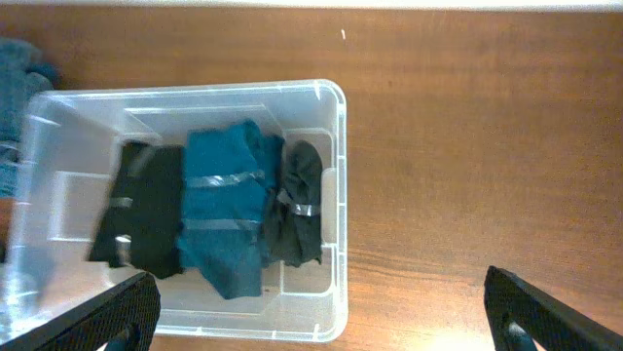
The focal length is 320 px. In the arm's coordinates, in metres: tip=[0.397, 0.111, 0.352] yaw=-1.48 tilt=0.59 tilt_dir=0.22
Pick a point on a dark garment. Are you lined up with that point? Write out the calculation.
Dark garment: pixel (141, 215)
Spot straight below the gripper: (330, 241)
Offset right in the image ≈ -0.258 m
Offset up in the image ≈ 0.029 m
Image right, in the arm's axes = (cos(yaw), sin(yaw)) = (cos(-1.48), sin(-1.48)) = (0.091, -0.996)
Image up, in the arm's axes = (-sin(yaw), cos(yaw)) = (0.996, 0.091)
Move = offset right · image right + offset up · image up = -0.258 · (0.091, -0.996) + 0.029 · (0.996, 0.091) = (0.005, 0.260) m
Target = tip + move = (0.397, 0.111) + (0.005, 0.260) = (0.402, 0.371) m
Length of the move = √(0.005² + 0.260²) = 0.260 m
Lined up (within 0.02 m)? 0.260 ≥ 0.02, so no
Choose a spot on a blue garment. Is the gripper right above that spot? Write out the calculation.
Blue garment: pixel (221, 245)
Spot straight below the gripper: (330, 241)
Offset right in the image ≈ -0.144 m
Offset up in the image ≈ -0.009 m
Image right, in the arm's axes = (cos(yaw), sin(yaw)) = (cos(-1.48), sin(-1.48)) = (0.091, -0.996)
Image up, in the arm's axes = (-sin(yaw), cos(yaw)) = (0.996, 0.091)
Move = offset right · image right + offset up · image up = -0.144 · (0.091, -0.996) + (-0.009) · (0.996, 0.091) = (-0.022, 0.143) m
Target = tip + move = (0.397, 0.111) + (-0.022, 0.143) = (0.375, 0.254) m
Length of the move = √((-0.022)² + 0.143²) = 0.145 m
Lined up (within 0.02 m)? 0.145 ≥ 0.02, so no
